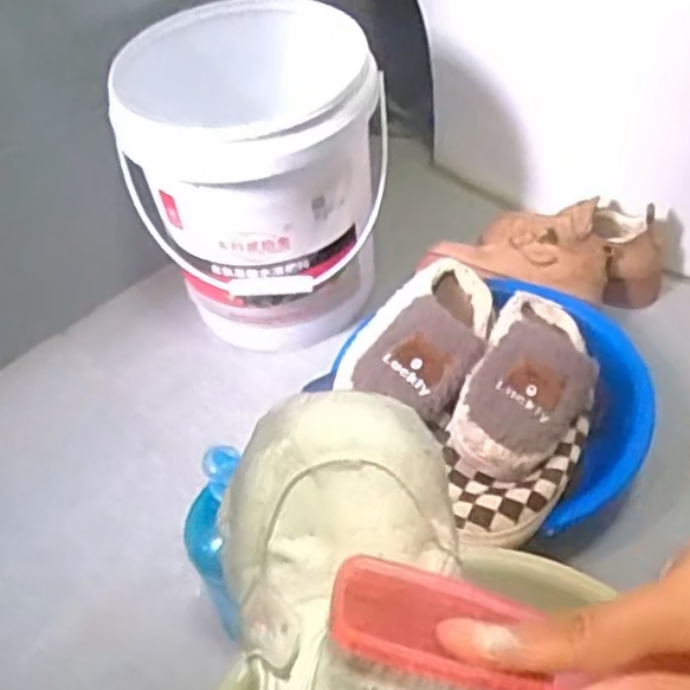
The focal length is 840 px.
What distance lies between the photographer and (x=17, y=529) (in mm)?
941

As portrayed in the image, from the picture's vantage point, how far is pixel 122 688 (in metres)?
0.786

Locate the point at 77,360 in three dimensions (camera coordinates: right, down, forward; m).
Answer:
(-0.341, 0.020, 1.075)

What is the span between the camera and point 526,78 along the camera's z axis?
1.091m

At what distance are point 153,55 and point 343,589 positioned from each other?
2.856 ft

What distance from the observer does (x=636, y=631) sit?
0.263 m

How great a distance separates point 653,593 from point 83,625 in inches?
27.90

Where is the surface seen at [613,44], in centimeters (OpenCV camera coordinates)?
(33.6, -37.6, 104.1)

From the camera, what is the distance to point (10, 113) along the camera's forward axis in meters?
0.965

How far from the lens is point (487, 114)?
44.45 inches

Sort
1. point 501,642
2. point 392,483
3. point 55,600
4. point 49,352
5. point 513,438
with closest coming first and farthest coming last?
point 501,642
point 392,483
point 513,438
point 55,600
point 49,352

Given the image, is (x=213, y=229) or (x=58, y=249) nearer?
(x=213, y=229)

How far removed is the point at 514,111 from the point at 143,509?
2.278ft

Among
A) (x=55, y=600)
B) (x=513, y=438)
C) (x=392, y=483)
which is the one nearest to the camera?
(x=392, y=483)

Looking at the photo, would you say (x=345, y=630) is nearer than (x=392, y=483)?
Yes

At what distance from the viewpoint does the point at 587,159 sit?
1128 millimetres

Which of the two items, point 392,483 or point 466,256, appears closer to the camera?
point 392,483

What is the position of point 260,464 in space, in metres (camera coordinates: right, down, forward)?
(-0.032, 0.046, 0.325)

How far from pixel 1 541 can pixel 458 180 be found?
2.550ft

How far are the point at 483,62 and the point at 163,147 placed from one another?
0.458 metres

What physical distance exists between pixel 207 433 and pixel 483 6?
0.628 meters

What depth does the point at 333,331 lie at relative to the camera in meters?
1.097

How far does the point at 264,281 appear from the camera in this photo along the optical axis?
3.198 ft
